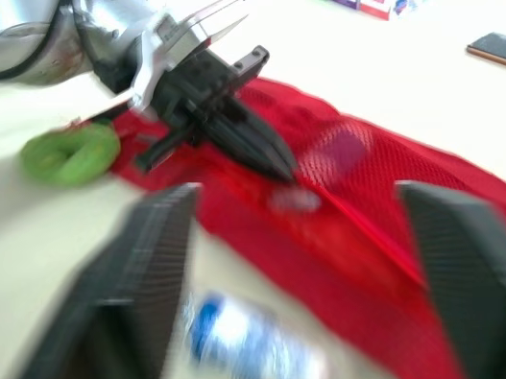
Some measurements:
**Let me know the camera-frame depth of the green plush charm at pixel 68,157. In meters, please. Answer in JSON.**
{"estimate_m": 0.285}

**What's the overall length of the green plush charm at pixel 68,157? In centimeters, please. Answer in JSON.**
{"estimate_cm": 7.4}

